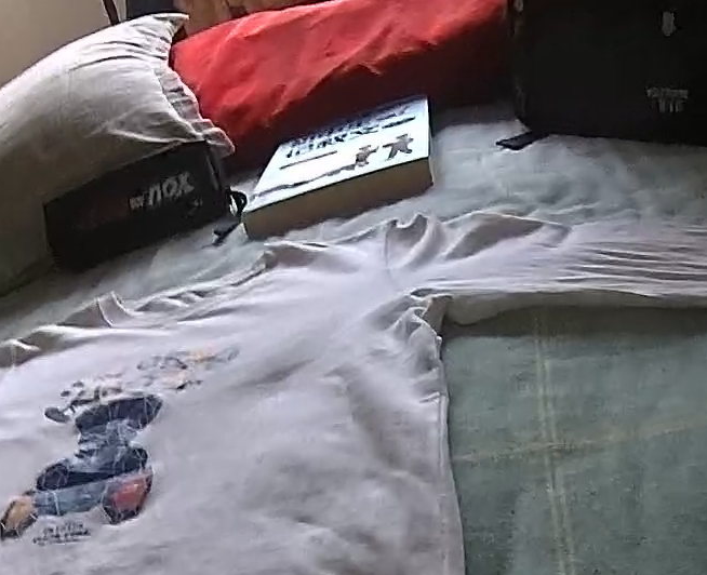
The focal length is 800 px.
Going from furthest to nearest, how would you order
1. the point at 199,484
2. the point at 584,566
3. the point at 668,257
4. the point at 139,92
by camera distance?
the point at 139,92 > the point at 668,257 > the point at 199,484 > the point at 584,566

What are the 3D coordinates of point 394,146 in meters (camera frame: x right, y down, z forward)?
(0.037, -0.142, 0.800)

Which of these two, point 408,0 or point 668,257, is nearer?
point 668,257

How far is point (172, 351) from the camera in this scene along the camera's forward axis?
554 mm

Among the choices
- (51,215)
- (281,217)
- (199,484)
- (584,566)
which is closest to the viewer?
(584,566)

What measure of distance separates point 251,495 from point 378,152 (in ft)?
1.589

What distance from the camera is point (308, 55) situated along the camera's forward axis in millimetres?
1107

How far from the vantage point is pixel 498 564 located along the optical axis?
305 mm

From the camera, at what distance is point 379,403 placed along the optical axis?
0.402m

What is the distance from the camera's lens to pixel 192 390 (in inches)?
19.47

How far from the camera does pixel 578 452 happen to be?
13.74 inches

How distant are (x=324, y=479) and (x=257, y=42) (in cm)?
96.3

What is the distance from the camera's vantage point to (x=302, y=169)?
0.839 meters

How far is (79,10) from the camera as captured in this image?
100.76 inches

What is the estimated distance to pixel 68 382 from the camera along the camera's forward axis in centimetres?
57.0

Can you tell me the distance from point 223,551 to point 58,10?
2658 millimetres

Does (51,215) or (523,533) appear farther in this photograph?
(51,215)

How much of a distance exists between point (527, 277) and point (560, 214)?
0.401ft

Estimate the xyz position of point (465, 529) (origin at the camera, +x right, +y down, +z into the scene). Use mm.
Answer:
(46, 101, 325)

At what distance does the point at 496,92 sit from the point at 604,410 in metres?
0.676

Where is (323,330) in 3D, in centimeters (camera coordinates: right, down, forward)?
(-1.9, 2.6, 50.6)

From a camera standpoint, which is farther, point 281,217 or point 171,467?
point 281,217

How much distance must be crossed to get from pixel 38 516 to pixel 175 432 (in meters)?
0.095
